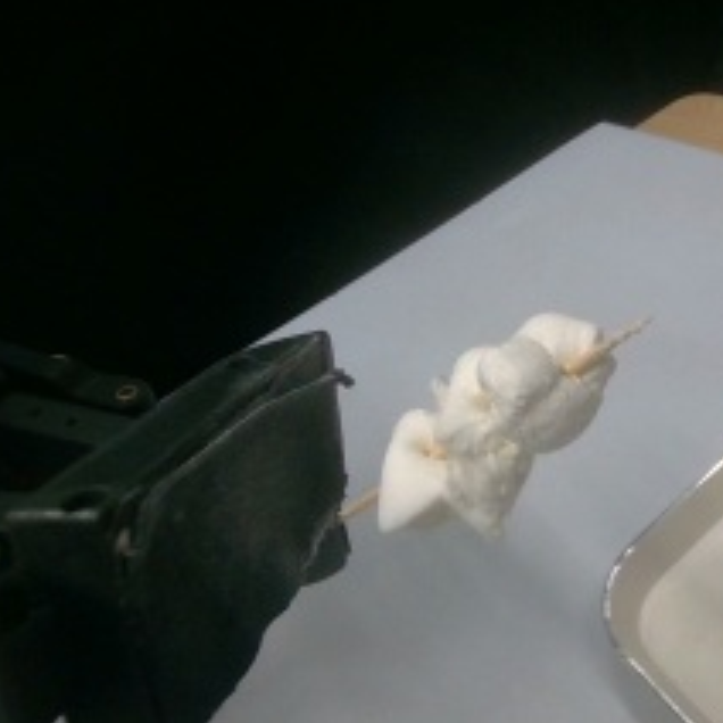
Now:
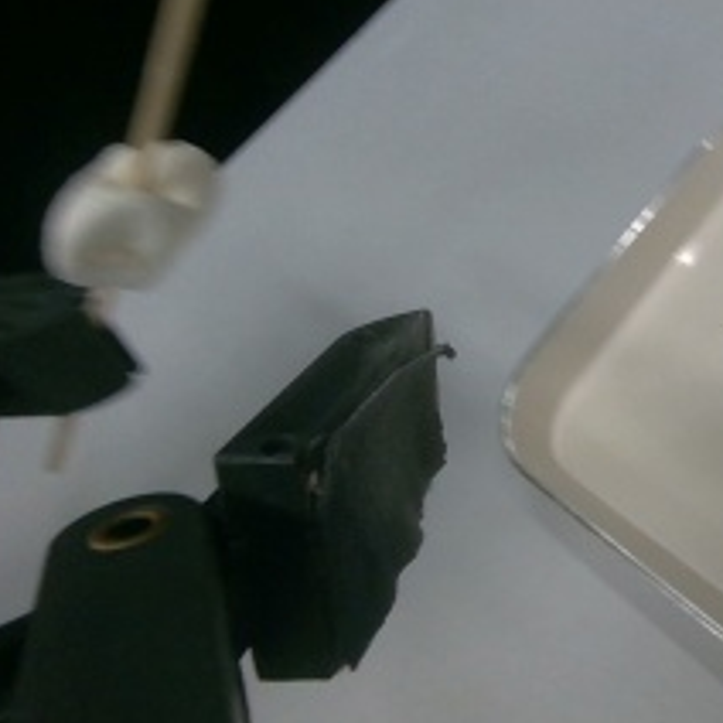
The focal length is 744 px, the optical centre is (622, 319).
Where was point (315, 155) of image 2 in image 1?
[428, 302]
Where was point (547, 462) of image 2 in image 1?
[631, 649]
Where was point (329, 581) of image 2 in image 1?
on the gripper
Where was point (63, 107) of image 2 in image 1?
[186, 197]
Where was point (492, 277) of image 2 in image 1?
[588, 459]
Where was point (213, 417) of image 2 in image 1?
hidden
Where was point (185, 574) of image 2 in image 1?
on the gripper
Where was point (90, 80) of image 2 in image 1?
[217, 179]
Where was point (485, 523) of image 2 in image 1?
[563, 694]
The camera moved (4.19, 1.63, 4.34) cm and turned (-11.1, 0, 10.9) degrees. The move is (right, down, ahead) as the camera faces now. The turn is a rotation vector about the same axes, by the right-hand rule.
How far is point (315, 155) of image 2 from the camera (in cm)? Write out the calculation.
Same point in image 1: (428, 302)
Lens distortion: small
With the camera's turn undone = (428, 302) rotated by (11.1, 0, -10.9) degrees = (411, 194)
Parallax in x = 411 - 315 = 96 px
Pixels from centre = 411 - 622 = -211 px
Depth = (focal length * move right - pixels from centre * move ahead) / parallax = (744 * 4.19 - (-211) * 4.34) / 96 = (3117.36 - (-915.74)) / 96 = 4033.1 / 96 = 42.0 cm
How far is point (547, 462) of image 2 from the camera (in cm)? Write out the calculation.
Same point in image 1: (631, 649)
Lens distortion: small
With the camera's turn undone = (631, 649) rotated by (11.1, 0, -10.9) degrees = (676, 482)
Parallax in x = 676 - 547 = 129 px
Pixels from centre = 676 - 622 = 54 px
Depth = (focal length * move right - pixels from centre * move ahead) / parallax = (744 * 4.19 - 54 * 4.34) / 129 = (3117.36 - 234.36) / 129 = 2883 / 129 = 22.3 cm
